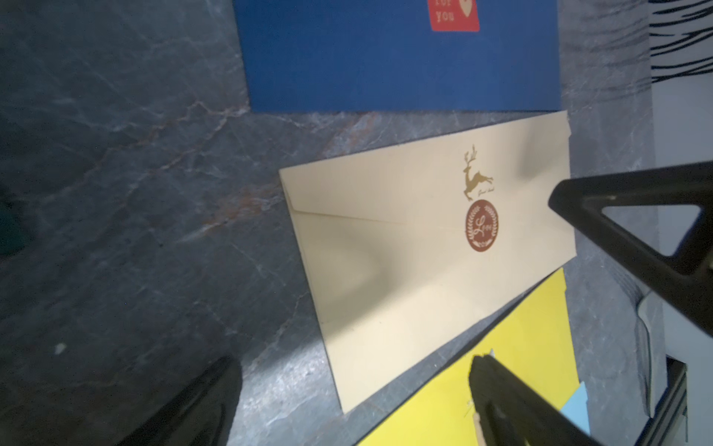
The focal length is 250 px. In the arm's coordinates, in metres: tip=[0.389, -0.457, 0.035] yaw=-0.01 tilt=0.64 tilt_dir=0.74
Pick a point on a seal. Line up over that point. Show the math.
Seal: at (481, 217)
Spot straight below the gripper: (332, 340)
Error right in the picture ≈ 0.099 m
Error up in the picture ≈ 0.051 m
Picture right, in the arm's axes = (cos(yaw), sin(yaw)) = (cos(-0.01), sin(-0.01)) = (1.000, -0.010)
Picture up, in the arm's axes = (-sin(yaw), cos(yaw)) = (0.010, 1.000)
Move = error right × picture right + error up × picture up = 0.099 × (1.000, -0.010) + 0.051 × (0.010, 1.000) = (0.100, 0.050) m
Goal = tip + move = (0.389, -0.457) + (0.100, 0.050) = (0.489, -0.407) m
Length of the move = √(0.100² + 0.050²) = 0.112 m
Lined up already (within 0.02 m)? 0.112 ≥ 0.02, so no
